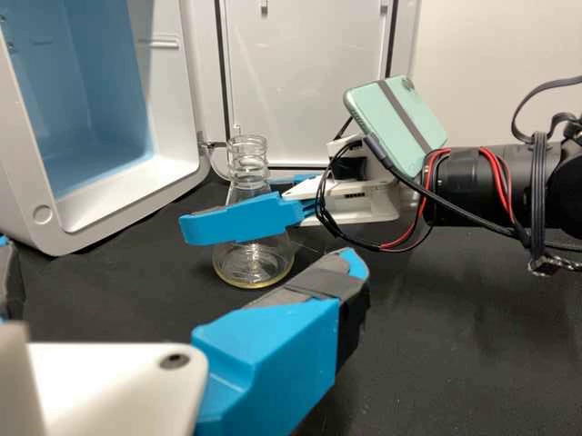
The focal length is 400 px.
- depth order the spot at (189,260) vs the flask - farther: The spot at (189,260)
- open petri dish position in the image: Not in frame
